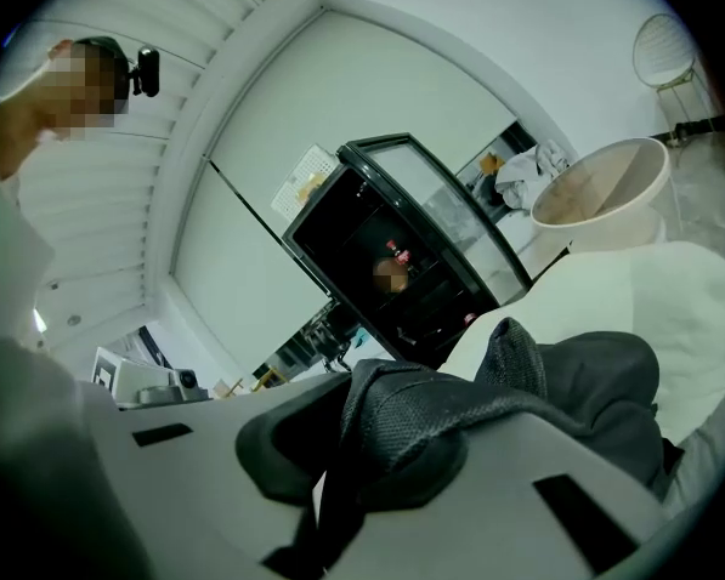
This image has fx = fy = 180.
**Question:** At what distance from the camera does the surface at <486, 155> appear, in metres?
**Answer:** ~1.012 metres

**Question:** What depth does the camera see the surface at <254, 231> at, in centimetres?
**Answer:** ~128.9 centimetres

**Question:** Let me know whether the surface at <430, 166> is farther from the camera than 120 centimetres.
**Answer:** no

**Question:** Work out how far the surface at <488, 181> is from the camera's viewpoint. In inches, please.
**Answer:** ~42.1 inches

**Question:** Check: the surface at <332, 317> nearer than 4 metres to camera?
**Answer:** yes

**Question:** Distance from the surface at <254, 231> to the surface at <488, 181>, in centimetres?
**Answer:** ~184.1 centimetres

